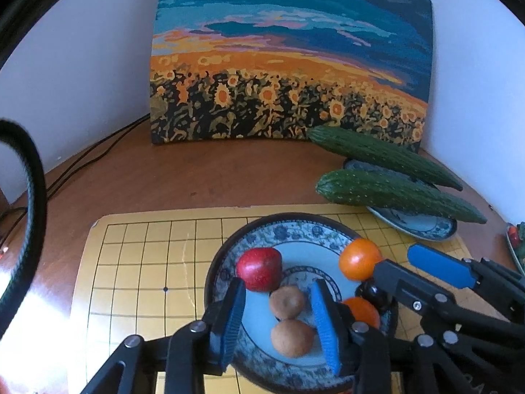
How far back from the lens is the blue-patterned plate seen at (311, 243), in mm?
191 mm

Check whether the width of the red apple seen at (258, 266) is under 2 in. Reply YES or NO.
YES

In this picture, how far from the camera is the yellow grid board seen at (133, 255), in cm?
16.0 cm

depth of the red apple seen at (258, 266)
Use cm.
14.2 cm

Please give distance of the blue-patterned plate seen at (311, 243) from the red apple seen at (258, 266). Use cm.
6.5 cm

